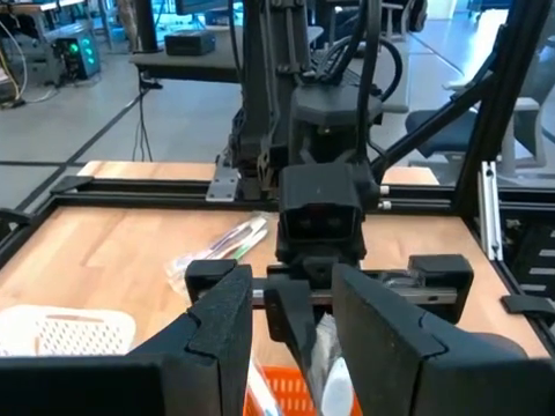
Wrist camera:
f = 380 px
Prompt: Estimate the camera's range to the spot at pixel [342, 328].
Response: 3.8 inches

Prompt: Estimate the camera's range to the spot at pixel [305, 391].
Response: 13.8 inches

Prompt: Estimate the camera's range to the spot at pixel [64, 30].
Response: 175.3 inches

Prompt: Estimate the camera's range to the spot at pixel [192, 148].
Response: 111.6 inches

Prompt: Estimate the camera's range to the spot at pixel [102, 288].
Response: 19.6 inches

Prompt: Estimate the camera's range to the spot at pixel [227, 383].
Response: 2.6 inches

